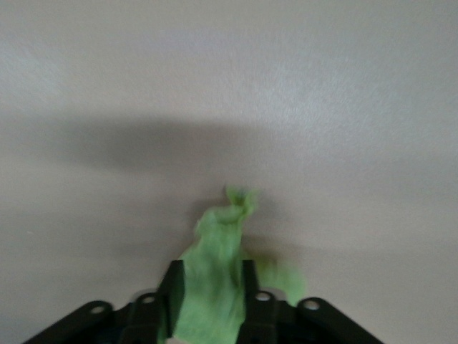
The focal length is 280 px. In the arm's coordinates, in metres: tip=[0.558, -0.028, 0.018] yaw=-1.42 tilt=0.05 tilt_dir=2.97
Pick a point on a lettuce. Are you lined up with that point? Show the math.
Lettuce: pixel (215, 287)
Where the gripper would land: (213, 268)
Error right in the picture ≈ 0.001 m
Error up in the picture ≈ -0.011 m
Picture right, in the arm's axes = (cos(yaw), sin(yaw)) = (cos(-1.42), sin(-1.42)) = (0.150, -0.989)
Picture up, in the arm's axes = (-sin(yaw), cos(yaw)) = (0.989, 0.150)
Move = error right × picture right + error up × picture up = 0.001 × (0.150, -0.989) + (-0.011) × (0.989, 0.150) = (-0.011, -0.003) m
Target = tip + move = (0.558, -0.028) + (-0.011, -0.003) = (0.547, -0.031) m
Length of the move = √((-0.011)² + (-0.003)²) = 0.011 m
Lined up (within 0.02 m)? 0.011 < 0.02, so yes
